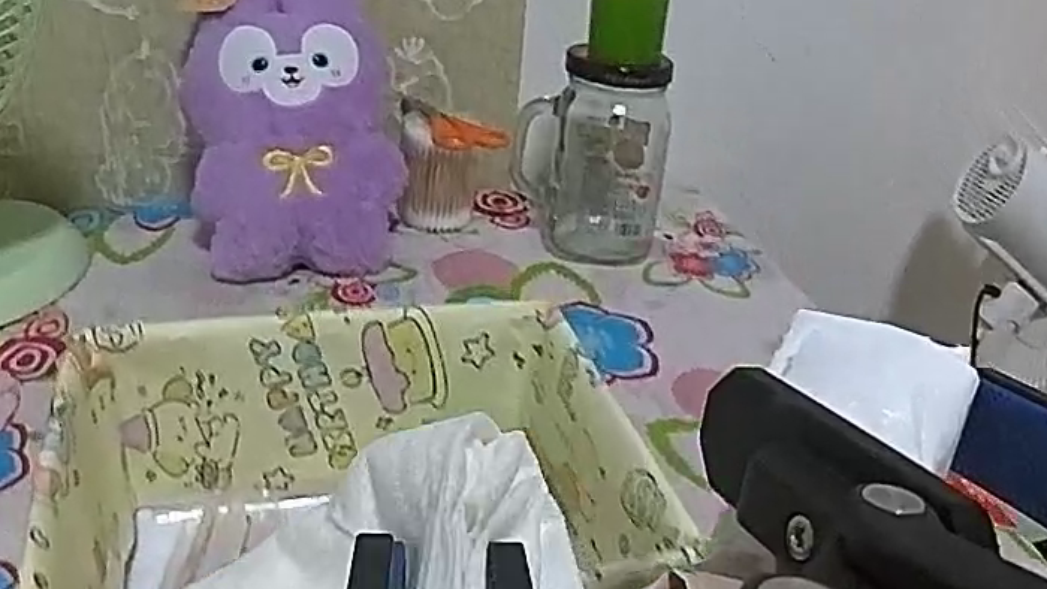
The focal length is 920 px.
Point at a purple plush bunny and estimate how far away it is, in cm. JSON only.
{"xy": [287, 117], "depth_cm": 55.9}
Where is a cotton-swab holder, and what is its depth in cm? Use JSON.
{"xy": [441, 169], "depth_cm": 63.3}
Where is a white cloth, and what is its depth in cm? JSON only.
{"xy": [464, 520], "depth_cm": 11.3}
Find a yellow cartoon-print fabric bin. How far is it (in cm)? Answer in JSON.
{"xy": [539, 378], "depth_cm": 37.0}
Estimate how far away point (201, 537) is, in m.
0.361
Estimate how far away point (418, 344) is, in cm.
36.5
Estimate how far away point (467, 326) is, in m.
0.367
